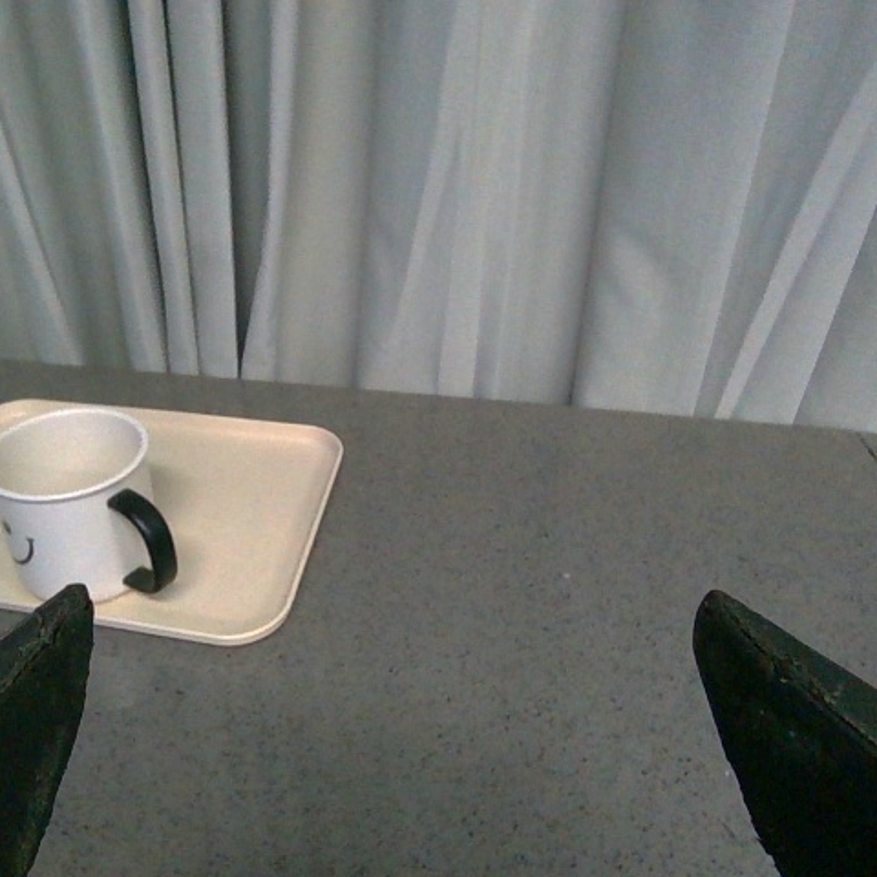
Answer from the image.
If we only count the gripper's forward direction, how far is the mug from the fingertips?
0.307 m.
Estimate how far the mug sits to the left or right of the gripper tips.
0.178 m left.
